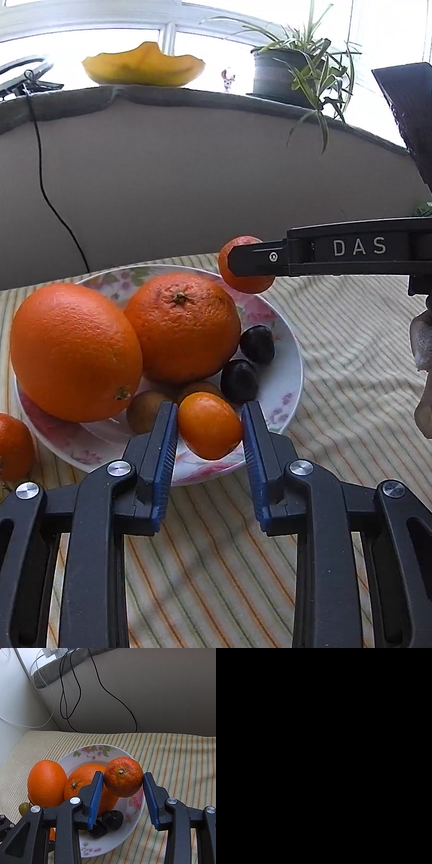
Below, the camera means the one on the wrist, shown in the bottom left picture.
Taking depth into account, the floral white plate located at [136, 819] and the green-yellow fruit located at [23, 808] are 207 mm apart.
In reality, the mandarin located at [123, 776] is 37 mm wide.
